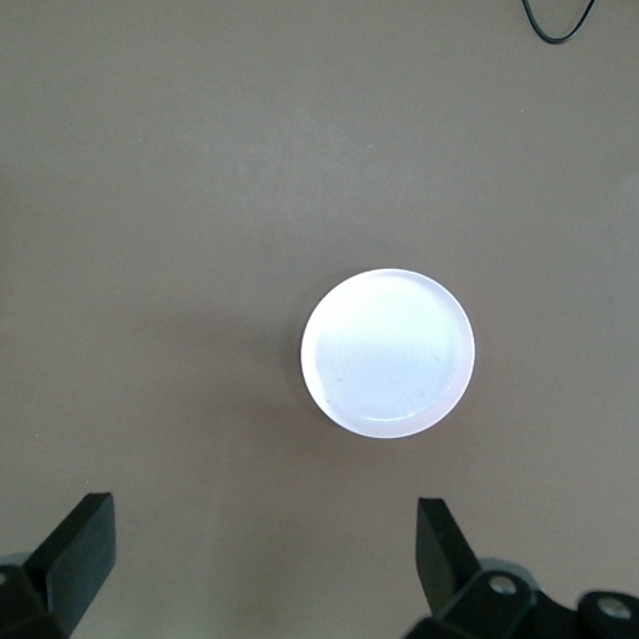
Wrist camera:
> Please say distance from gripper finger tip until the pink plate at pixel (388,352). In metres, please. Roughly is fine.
roughly 0.42 m
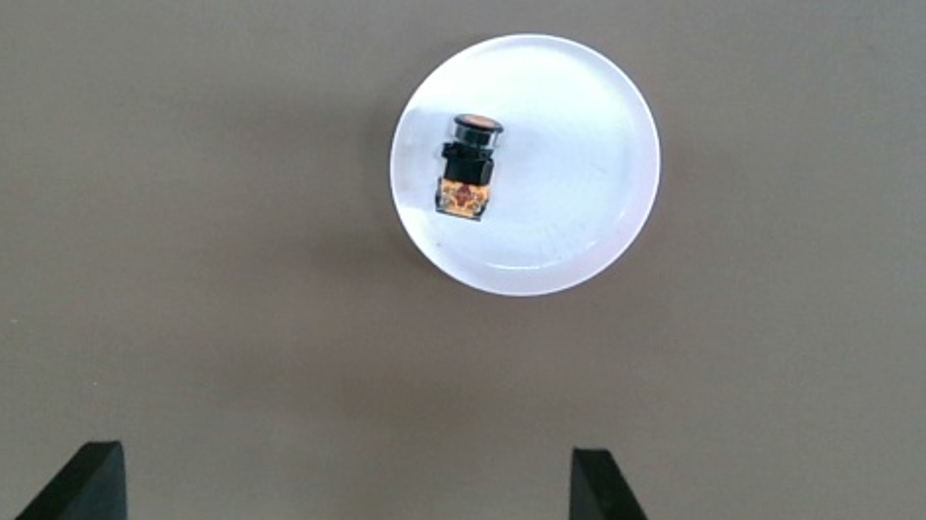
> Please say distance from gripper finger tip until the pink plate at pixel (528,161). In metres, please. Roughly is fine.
roughly 0.39 m
